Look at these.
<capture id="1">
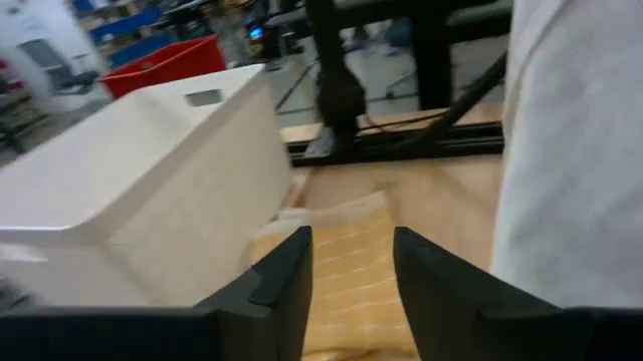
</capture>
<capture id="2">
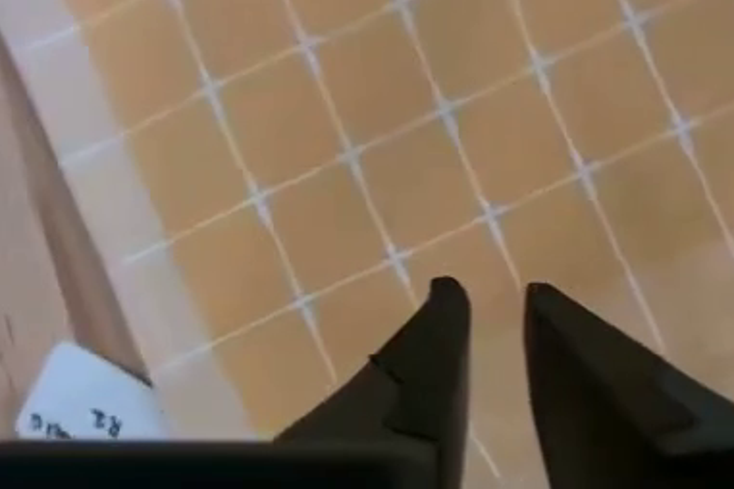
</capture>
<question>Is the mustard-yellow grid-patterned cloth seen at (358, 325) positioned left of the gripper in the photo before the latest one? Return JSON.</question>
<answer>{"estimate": false}</answer>
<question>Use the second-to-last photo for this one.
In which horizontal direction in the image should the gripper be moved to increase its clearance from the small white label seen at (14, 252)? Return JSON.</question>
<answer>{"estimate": "right"}</answer>
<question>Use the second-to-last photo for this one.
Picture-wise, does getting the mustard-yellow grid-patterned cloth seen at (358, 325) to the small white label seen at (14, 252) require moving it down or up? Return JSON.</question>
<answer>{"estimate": "up"}</answer>
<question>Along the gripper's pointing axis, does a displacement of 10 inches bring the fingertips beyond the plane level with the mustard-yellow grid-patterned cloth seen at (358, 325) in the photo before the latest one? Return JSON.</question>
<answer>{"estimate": true}</answer>
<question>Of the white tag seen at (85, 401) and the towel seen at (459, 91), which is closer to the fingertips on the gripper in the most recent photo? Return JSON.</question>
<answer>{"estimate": "towel"}</answer>
